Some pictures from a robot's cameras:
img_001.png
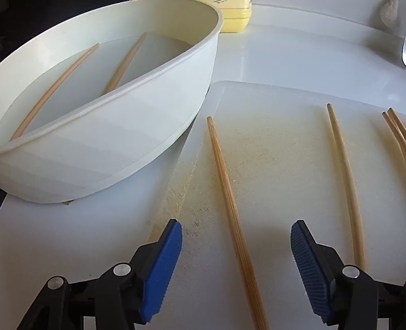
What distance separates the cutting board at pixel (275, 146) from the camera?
16.3 centimeters
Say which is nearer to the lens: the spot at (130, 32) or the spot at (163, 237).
the spot at (163, 237)
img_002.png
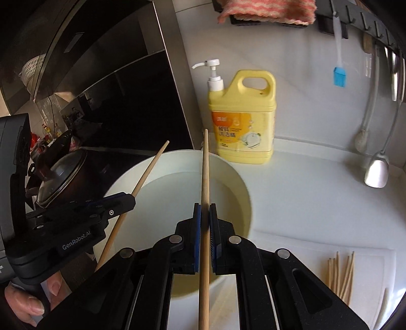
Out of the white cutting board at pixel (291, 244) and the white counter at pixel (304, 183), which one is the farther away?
the white counter
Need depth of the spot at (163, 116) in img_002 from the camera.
37.0 centimeters
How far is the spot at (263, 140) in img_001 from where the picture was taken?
16.8 centimeters
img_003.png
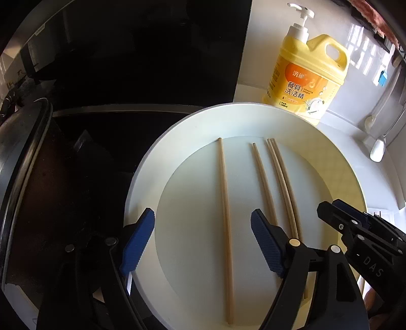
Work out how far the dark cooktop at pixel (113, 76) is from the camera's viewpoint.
22.9 centimeters
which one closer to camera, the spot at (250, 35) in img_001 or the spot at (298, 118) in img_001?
the spot at (298, 118) in img_001
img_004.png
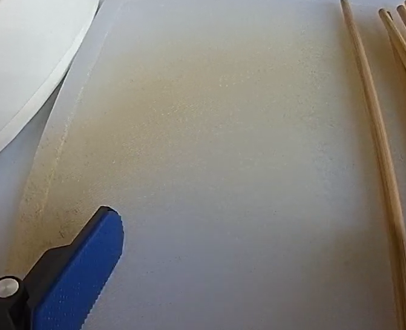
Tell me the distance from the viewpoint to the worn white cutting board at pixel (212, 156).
14.5 centimeters
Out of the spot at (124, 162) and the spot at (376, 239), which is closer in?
the spot at (376, 239)
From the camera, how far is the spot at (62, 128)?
16.1 centimeters
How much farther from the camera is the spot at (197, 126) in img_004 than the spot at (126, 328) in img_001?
10.2 centimeters
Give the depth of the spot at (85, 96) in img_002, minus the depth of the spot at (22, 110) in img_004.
26.7 centimeters
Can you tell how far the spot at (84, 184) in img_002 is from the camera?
26.4 centimeters
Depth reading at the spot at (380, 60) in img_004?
15.7 centimeters
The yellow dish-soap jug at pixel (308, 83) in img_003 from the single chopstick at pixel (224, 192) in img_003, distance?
23.0 centimeters
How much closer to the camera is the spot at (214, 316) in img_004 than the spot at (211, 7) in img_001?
7.6 centimeters
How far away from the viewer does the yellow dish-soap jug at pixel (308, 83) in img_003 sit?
18.7 centimeters
